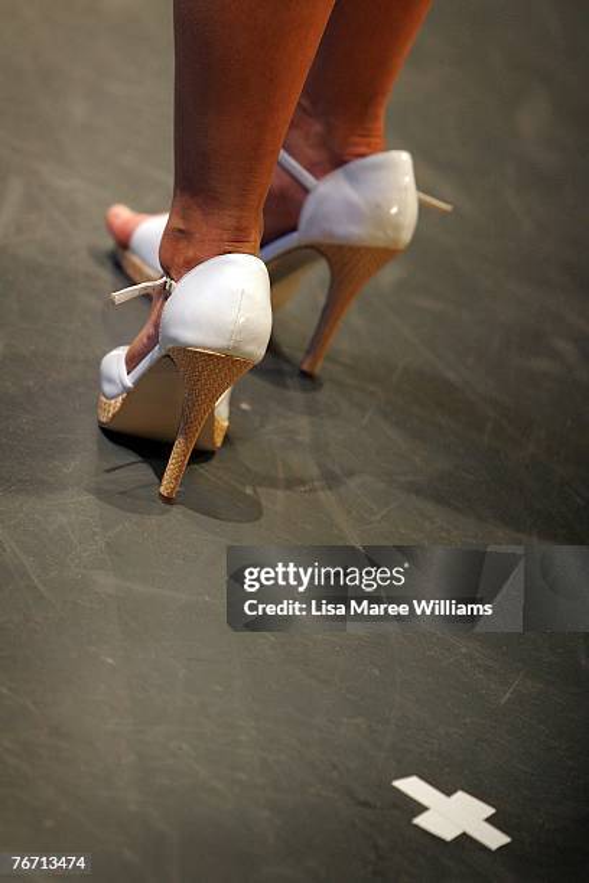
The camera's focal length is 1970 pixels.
length the textured heel seen at x=197, y=403 please
Use centimeters. Round it. Leave out the unit. -> 10
Compute the depth of the textured heel seen at x=197, y=403 in camera coordinates. Use centimeters. Round it. Leave out the unit. -> 128
